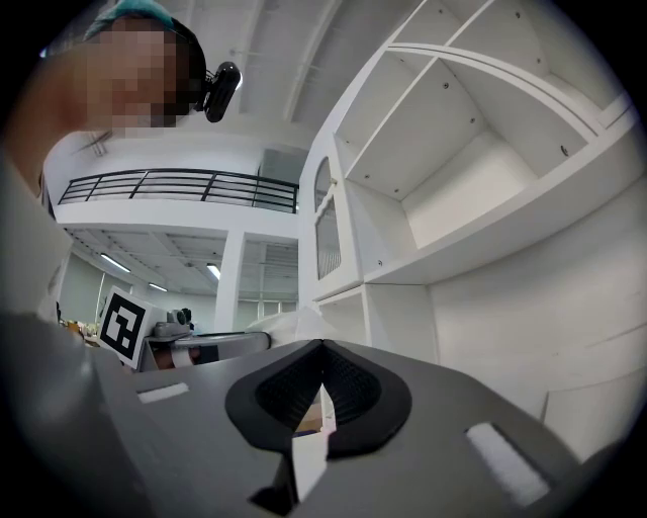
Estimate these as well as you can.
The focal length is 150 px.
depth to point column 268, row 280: 4.06 metres
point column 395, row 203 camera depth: 0.50 metres
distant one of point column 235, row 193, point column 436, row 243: point column 235, row 193
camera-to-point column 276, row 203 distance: 2.48 metres
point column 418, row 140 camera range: 0.30 metres
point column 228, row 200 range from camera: 2.29 metres
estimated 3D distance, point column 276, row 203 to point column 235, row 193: 0.79 metres
